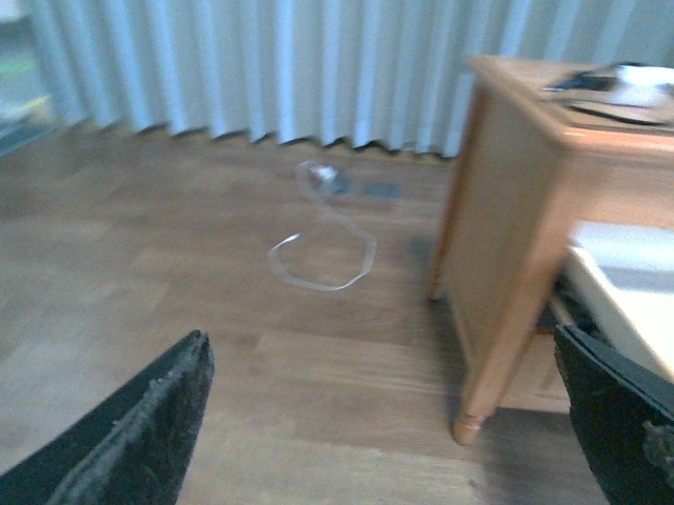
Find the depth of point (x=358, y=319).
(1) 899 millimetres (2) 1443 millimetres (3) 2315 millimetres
(1)
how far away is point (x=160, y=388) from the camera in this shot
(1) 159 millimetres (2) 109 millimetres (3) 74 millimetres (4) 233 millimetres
(3)
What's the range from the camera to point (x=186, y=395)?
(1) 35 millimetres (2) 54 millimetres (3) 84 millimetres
(3)
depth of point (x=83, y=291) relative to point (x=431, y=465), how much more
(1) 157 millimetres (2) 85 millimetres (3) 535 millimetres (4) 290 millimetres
(4)
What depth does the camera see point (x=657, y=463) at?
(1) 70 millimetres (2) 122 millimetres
(1)
